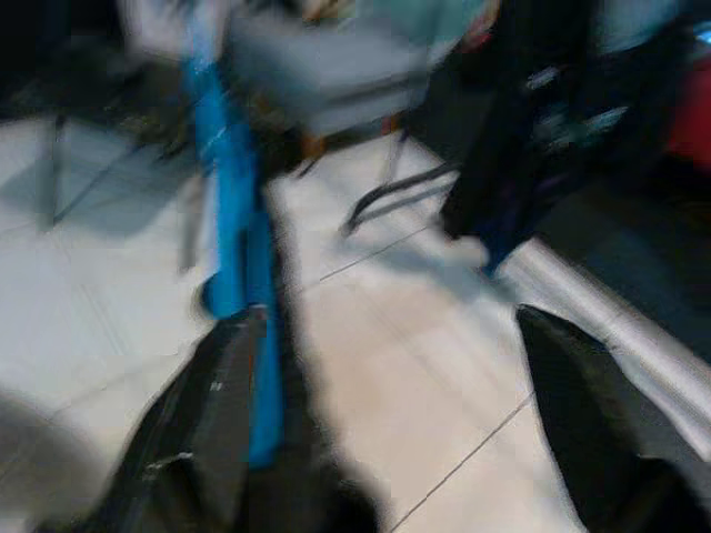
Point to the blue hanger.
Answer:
(231,254)

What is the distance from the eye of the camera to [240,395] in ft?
0.29

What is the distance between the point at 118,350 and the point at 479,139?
849mm

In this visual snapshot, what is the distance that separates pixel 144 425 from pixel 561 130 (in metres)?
0.90

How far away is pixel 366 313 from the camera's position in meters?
1.09

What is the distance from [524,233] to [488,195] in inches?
4.35

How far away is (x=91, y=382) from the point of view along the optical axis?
2.831ft

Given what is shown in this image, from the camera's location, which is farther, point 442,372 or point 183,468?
point 442,372

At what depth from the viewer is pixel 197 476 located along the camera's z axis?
0.228ft

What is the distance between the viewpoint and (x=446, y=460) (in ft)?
2.85

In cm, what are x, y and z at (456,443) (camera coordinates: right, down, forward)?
(19.8, 36.8, 88.9)

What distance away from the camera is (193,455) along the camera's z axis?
6.8cm

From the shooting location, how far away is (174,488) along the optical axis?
68mm

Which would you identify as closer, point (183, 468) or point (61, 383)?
point (183, 468)

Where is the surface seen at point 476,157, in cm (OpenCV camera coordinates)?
(24.2, -20.5, 90.9)

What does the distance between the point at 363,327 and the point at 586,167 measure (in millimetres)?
577

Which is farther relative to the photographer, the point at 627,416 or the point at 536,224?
the point at 536,224

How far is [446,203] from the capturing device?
997mm
